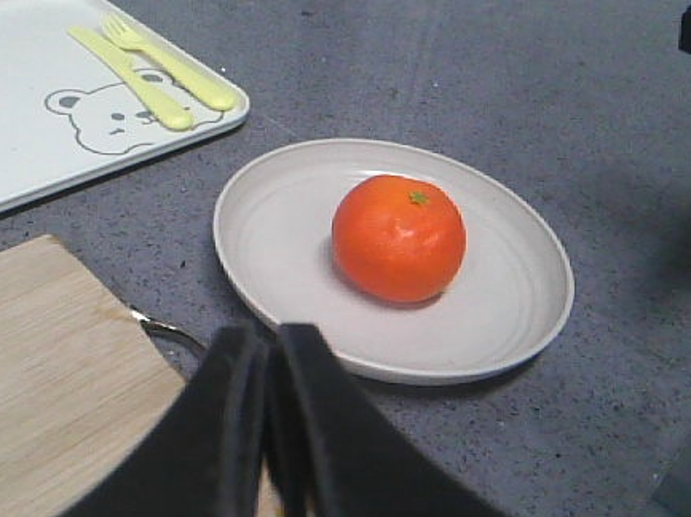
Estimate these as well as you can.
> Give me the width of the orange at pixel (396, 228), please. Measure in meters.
0.070
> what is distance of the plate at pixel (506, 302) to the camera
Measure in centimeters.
43.9
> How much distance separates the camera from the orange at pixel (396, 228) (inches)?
15.8
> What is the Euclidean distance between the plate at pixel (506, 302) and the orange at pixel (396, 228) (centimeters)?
8.8
